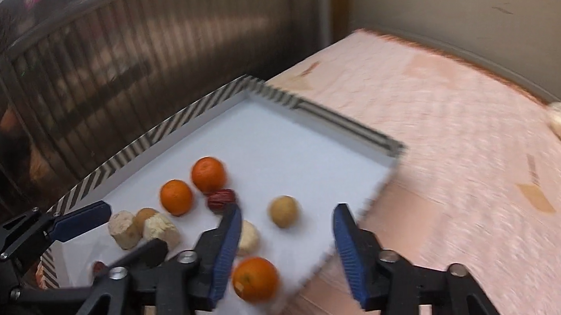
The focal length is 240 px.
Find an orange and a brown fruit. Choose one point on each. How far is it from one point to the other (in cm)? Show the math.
Orange: at (256, 276), depth ≈ 12.1 cm
Brown fruit: at (219, 199), depth ≈ 18.7 cm
Gap across the image ≈ 4.8 cm
Depth gap = 18.7 - 12.1 = 6.6 cm
Straight-line distance = sqrt(gap across the image^2 + depth gap^2) = sqrt(4.8^2 + 6.6^2) = 8.2 cm
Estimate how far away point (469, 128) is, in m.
0.253
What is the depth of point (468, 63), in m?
0.409
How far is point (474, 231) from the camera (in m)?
0.155
